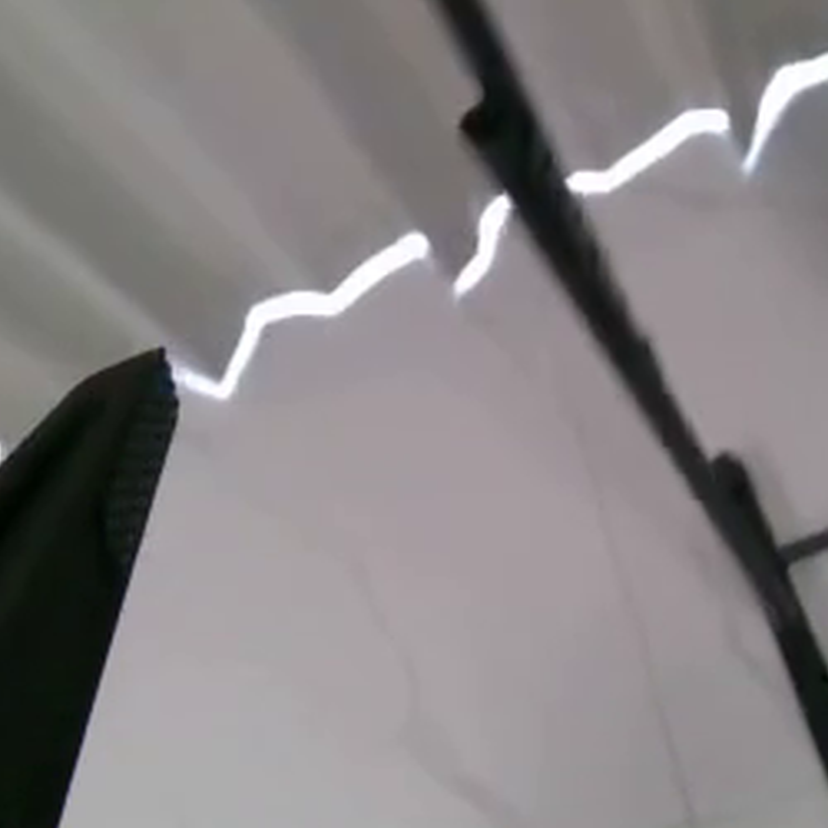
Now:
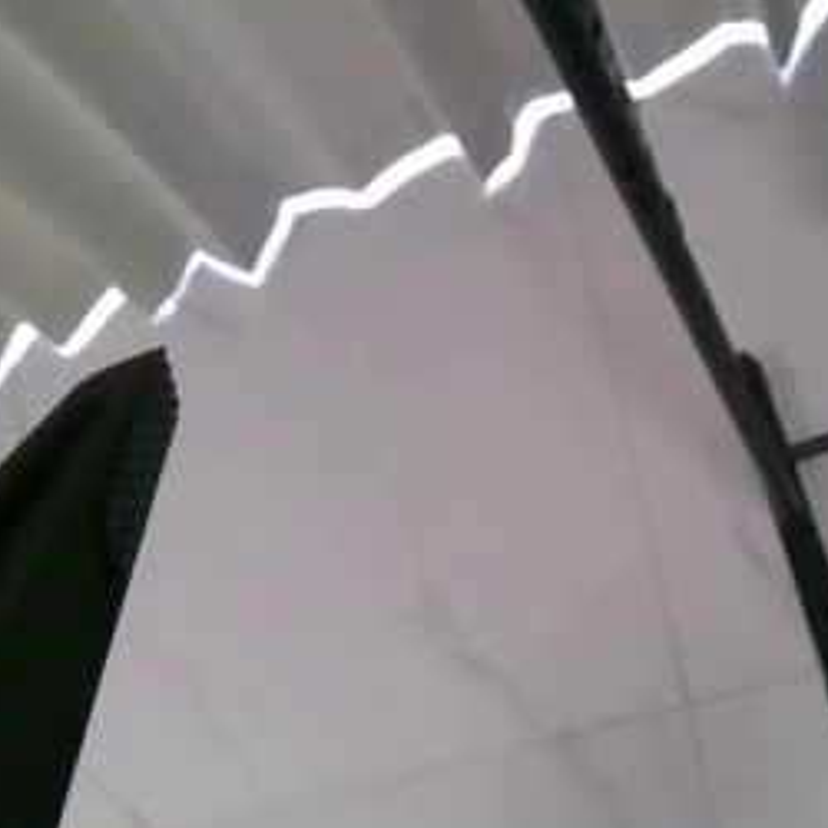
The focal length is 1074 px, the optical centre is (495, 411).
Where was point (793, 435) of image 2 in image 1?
[782, 537]
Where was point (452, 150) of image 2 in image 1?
[418, 250]
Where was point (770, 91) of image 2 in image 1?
[733, 179]
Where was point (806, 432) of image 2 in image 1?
[796, 533]
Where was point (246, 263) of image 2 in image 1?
[215, 374]
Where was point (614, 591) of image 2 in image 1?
[609, 706]
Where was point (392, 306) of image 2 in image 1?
[366, 412]
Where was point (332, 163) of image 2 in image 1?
[299, 270]
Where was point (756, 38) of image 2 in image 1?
[718, 126]
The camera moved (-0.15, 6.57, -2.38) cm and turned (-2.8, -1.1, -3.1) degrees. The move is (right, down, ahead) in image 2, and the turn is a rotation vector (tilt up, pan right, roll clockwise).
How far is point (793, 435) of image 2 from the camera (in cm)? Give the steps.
Same point in image 1: (782, 537)
Lens distortion: small
With the camera's turn undone = (782, 537) rotated by (2.8, 1.1, 3.1) degrees = (797, 500)
Disparity in y = 500 − 435 = 65 px
Pixels from centre = 500 − 411 = 89 px
Depth = (focal length × move down − pixels from centre × move ahead) ÷ disparity = (1074 × 6.57 − 89 × (-2.38)) ÷ 65 = (7056.18 − (-211.82)) ÷ 65 = 7268 ÷ 65 = 111.8 cm
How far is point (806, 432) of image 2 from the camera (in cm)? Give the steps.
Same point in image 1: (796, 533)
Lens distortion: small
With the camera's turn undone = (796, 533) rotated by (2.8, 1.1, 3.1) degrees = (811, 497)
Disparity in y = 497 − 432 = 65 px
Pixels from centre = 497 − 411 = 86 px
Depth = (focal length × move down − pixels from centre × move ahead) ÷ disparity = (1074 × 6.57 − 86 × (-2.38)) ÷ 65 = (7056.18 − (-204.68)) ÷ 65 = 7260.86 ÷ 65 = 111.7 cm
